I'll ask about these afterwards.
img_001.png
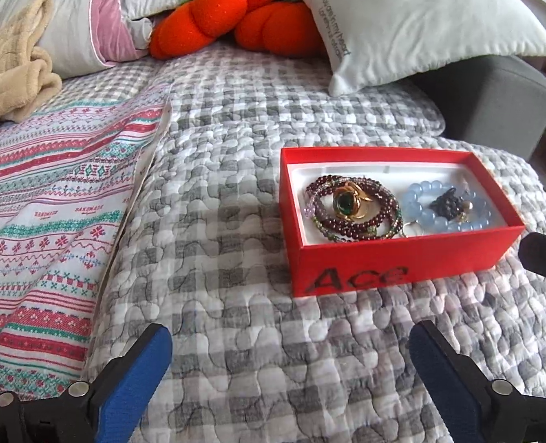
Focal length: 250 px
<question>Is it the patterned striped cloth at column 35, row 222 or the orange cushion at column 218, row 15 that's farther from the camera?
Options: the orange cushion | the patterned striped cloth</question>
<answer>the orange cushion</answer>
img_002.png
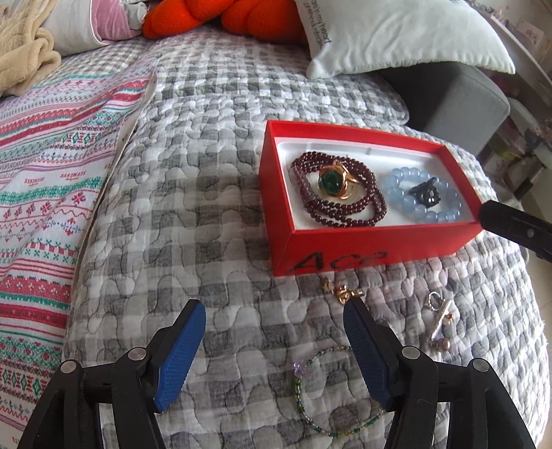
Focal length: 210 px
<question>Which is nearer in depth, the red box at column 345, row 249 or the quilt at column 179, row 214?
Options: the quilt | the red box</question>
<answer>the red box</answer>
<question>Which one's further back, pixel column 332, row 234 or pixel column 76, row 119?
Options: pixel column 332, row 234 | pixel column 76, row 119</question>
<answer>pixel column 76, row 119</answer>
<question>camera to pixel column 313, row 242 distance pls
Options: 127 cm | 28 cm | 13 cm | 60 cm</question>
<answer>13 cm</answer>
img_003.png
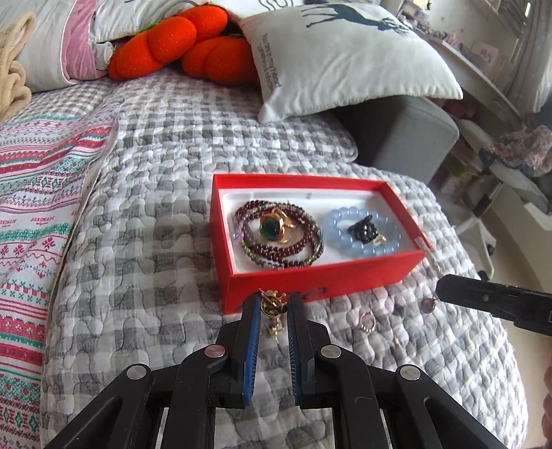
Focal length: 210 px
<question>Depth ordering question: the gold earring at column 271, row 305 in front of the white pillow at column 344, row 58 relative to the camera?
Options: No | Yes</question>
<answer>Yes</answer>
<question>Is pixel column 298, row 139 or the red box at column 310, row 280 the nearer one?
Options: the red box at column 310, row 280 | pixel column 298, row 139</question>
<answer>the red box at column 310, row 280</answer>
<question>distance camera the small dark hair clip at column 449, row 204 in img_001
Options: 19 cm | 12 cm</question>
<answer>19 cm</answer>
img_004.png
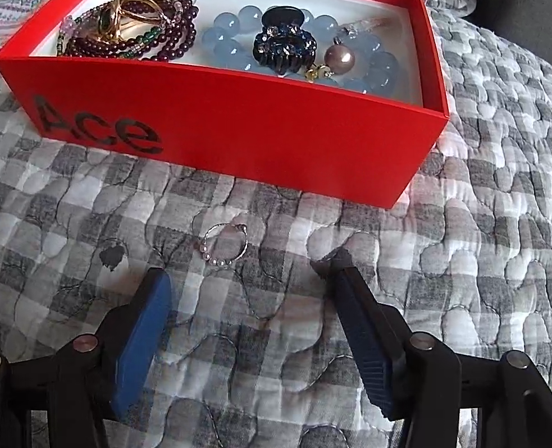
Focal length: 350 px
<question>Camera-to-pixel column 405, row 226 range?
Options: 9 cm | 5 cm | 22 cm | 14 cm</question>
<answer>14 cm</answer>
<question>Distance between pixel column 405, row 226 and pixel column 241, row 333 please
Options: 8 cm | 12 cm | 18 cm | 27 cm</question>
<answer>8 cm</answer>
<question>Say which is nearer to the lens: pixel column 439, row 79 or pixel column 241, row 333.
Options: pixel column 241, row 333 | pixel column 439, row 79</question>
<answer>pixel column 439, row 79</answer>
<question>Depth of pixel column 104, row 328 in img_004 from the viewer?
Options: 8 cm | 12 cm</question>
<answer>8 cm</answer>
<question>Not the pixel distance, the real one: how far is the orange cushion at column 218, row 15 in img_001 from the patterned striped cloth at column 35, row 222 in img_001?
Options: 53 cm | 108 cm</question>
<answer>53 cm</answer>
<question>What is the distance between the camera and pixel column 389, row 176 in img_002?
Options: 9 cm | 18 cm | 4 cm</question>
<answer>18 cm</answer>
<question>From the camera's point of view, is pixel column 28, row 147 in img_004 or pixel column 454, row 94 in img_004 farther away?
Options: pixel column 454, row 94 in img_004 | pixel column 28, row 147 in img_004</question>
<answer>pixel column 454, row 94 in img_004</answer>
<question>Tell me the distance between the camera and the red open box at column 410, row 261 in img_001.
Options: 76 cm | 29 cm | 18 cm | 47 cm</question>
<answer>18 cm</answer>
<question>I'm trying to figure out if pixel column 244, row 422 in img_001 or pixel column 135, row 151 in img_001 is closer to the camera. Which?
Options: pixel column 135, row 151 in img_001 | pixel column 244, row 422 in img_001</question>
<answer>pixel column 244, row 422 in img_001</answer>
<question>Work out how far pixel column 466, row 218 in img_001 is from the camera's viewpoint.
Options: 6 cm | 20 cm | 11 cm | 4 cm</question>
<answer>20 cm</answer>
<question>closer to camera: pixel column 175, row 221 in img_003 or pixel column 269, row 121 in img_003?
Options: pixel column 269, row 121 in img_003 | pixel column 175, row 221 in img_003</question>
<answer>pixel column 175, row 221 in img_003</answer>
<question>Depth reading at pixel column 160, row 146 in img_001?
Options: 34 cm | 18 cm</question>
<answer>34 cm</answer>
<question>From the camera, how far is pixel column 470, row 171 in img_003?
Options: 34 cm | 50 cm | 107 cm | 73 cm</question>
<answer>107 cm</answer>
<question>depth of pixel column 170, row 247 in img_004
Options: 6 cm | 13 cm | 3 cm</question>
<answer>13 cm</answer>
